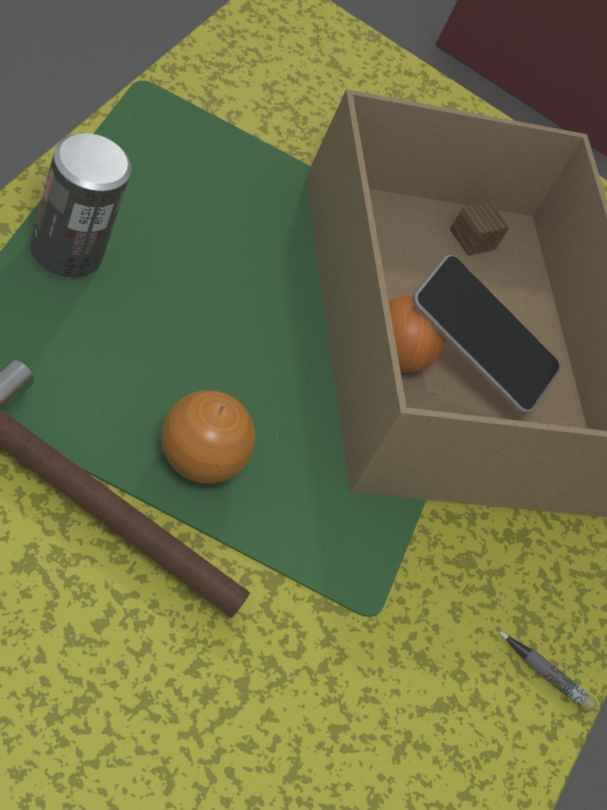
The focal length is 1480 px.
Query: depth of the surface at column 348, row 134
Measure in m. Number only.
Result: 1.39
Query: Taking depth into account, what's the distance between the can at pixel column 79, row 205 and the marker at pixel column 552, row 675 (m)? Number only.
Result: 0.56
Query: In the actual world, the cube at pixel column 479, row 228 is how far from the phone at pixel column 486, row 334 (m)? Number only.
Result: 0.17
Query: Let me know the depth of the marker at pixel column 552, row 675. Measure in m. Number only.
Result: 1.22
